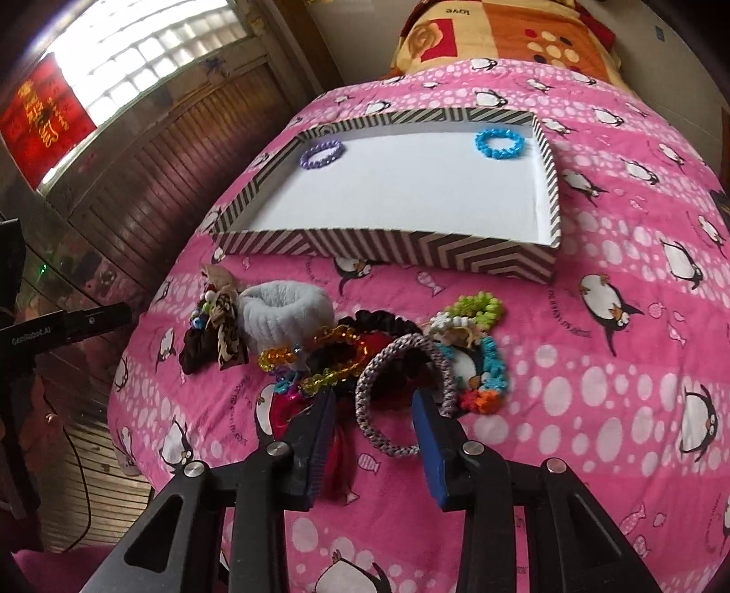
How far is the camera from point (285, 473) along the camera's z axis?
0.069 m

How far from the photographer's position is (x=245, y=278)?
0.261 m

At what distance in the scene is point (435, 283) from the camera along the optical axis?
186 mm

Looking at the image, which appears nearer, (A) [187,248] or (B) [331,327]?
(B) [331,327]

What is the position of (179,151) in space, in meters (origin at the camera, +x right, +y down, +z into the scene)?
(-0.381, -0.350, 0.395)

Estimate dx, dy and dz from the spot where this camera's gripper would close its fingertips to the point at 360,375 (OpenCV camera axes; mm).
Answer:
(-5, -10, 15)

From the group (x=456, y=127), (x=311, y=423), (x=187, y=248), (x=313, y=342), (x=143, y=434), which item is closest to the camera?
(x=311, y=423)

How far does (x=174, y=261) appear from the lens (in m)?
0.463

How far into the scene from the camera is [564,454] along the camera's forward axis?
0.109 m

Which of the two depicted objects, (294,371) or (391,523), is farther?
(294,371)

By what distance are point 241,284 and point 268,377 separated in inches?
4.11

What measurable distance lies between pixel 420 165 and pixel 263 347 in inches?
9.25

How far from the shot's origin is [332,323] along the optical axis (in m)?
0.166

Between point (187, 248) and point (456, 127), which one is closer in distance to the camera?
point (456, 127)

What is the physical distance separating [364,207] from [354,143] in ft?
0.537

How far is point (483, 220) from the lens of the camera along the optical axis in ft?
0.650

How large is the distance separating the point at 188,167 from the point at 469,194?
0.547 meters

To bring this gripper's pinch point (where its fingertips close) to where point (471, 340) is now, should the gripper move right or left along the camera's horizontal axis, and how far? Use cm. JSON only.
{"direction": "right", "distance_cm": 5.8}

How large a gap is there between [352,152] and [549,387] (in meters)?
0.339

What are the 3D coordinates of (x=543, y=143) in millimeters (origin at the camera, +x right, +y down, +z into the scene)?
(162, -167, 183)

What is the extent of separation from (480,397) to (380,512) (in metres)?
0.082

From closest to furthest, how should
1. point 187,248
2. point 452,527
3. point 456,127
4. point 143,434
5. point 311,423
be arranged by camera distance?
point 311,423 < point 452,527 < point 143,434 < point 456,127 < point 187,248

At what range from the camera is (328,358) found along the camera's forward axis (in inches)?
6.17

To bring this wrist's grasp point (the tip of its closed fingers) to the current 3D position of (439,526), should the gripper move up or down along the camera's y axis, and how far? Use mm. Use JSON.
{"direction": "down", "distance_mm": 67}

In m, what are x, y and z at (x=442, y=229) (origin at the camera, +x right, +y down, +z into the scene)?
(0.058, -0.074, 0.207)

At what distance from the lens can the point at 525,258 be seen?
14.4 centimetres

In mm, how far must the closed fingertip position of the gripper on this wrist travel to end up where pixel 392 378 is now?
22
